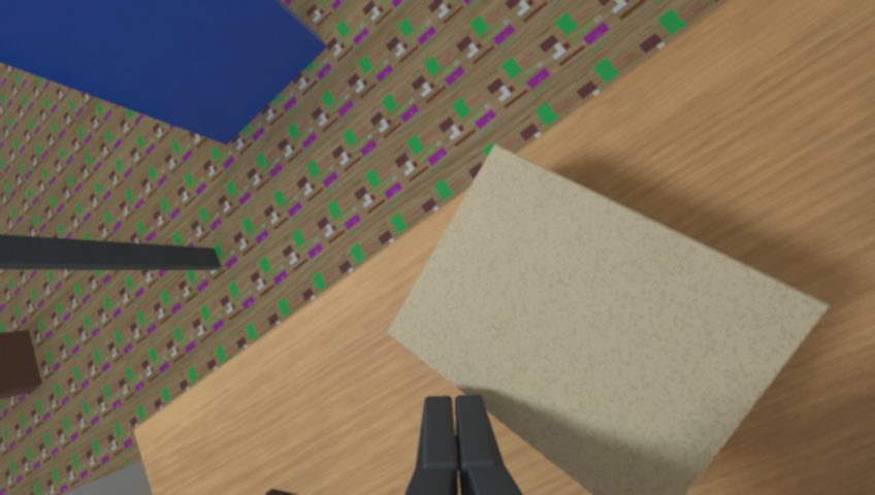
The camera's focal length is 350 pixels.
Q: Find the depth of the box located at (598, 329). No need to be exact. Tell me briefly.
A: Roughly 11 centimetres.
Q: For the next grasp on the box located at (598, 329), shift left or shift right? Tell me briefly.
A: The box located at (598, 329)? right.
Q: Does the direction the gripper faces take it within 4 centimetres of point (487, 242)? Return a boolean.
A: False
Q: Is the gripper to the left of point (824, 137) in the image? Return a boolean.
A: True
Q: Is point (650, 99) left or right of the gripper, and by how much? No need to be exact. Answer in a sentence.
A: That's 10 centimetres to the right.
Q: Gripper vs the box located at (598, 329) in the camera picture: move up or move down to point straight at it? Answer in a sentence.
A: I'd say up.
